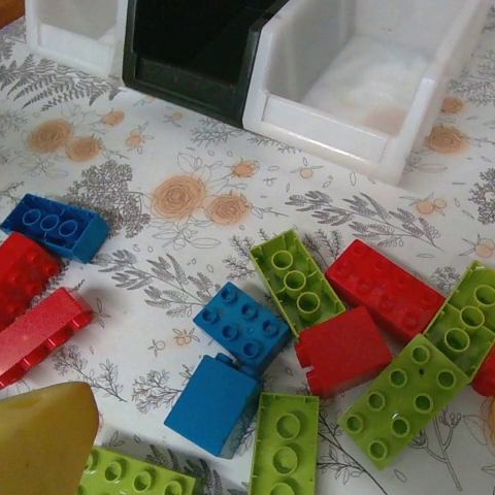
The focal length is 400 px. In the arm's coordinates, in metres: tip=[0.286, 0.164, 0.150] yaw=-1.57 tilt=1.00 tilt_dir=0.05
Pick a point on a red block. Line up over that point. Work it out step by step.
Red block: at (345, 350)
Spot straight below the gripper: (315, 453)
Offset right in the image ~ 0.018 m
Offset up in the image ~ 0.044 m
Image right, in the arm's axes = (cos(yaw), sin(yaw)) = (cos(-1.57), sin(-1.57)) = (0.001, -1.000)
Image up, in the arm's axes = (-sin(yaw), cos(yaw)) = (1.000, 0.001)
Move = offset right * image right + offset up * image up = 0.018 * (0.001, -1.000) + 0.044 * (1.000, 0.001) = (0.044, -0.018) m
Goal = tip + move = (0.286, 0.164) + (0.044, -0.018) = (0.330, 0.146) m
Distance to move = sqrt(0.044**2 + (-0.018)**2) = 0.048 m
Lined up already (within 0.02 m)? 0.048 >= 0.02, so no
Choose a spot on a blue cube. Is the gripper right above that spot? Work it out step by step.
Blue cube: at (244, 327)
Spot straight below the gripper: (315, 453)
Offset right in the image ~ -0.037 m
Offset up in the image ~ 0.064 m
Image right, in the arm's axes = (cos(yaw), sin(yaw)) = (cos(-1.57), sin(-1.57)) = (0.001, -1.000)
Image up, in the arm's axes = (-sin(yaw), cos(yaw)) = (1.000, 0.001)
Move = offset right * image right + offset up * image up = -0.037 * (0.001, -1.000) + 0.064 * (1.000, 0.001) = (0.064, 0.037) m
Goal = tip + move = (0.286, 0.164) + (0.064, 0.037) = (0.350, 0.201) m
Distance to move = sqrt(0.064**2 + 0.037**2) = 0.074 m
Lined up (within 0.02 m)? 0.074 >= 0.02, so no
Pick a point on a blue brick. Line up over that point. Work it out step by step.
Blue brick: at (73, 232)
Spot straight below the gripper: (315, 453)
Offset right in the image ~ -0.155 m
Offset up in the image ~ 0.134 m
Image right, in the arm's axes = (cos(yaw), sin(yaw)) = (cos(-1.57), sin(-1.57)) = (0.001, -1.000)
Image up, in the arm's axes = (-sin(yaw), cos(yaw)) = (1.000, 0.001)
Move = offset right * image right + offset up * image up = -0.155 * (0.001, -1.000) + 0.134 * (1.000, 0.001) = (0.134, 0.155) m
Goal = tip + move = (0.286, 0.164) + (0.134, 0.155) = (0.420, 0.319) m
Distance to move = sqrt(0.134**2 + 0.155**2) = 0.205 m
Lined up already (within 0.02 m)? 0.205 >= 0.02, so no
